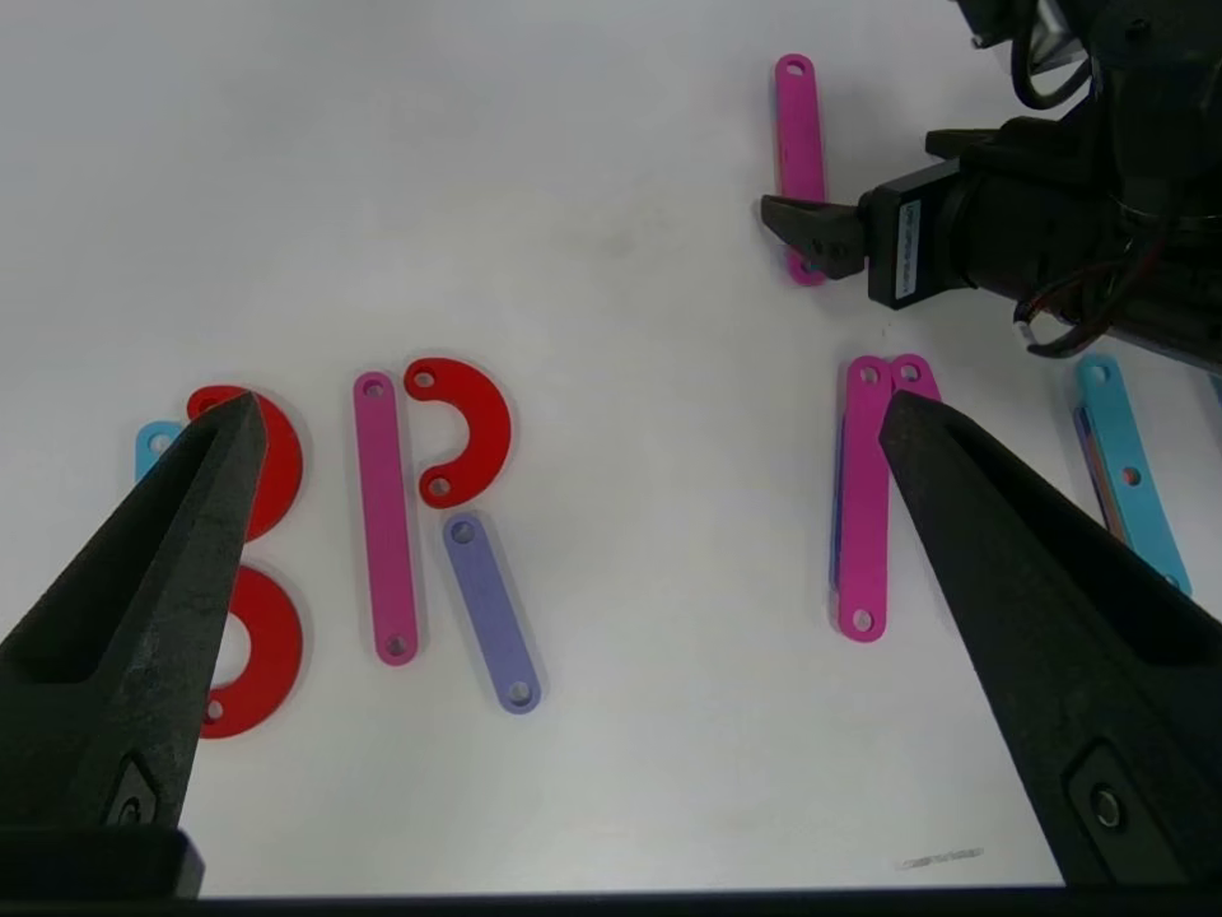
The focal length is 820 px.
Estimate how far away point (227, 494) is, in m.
0.106
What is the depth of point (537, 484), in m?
0.369
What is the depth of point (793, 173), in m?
0.414
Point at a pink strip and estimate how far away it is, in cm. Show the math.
Location: (392, 600)
Endpoints: (373, 372), (398, 665)
Span in the image = sqrt((398 - 373)^2 + (665 - 372)^2) = 294 px
Real span ≈ 13.0 cm
Distance from the camera = focal length * real span / span in the image = 820 * 13.0 / 294 = 36.3 cm
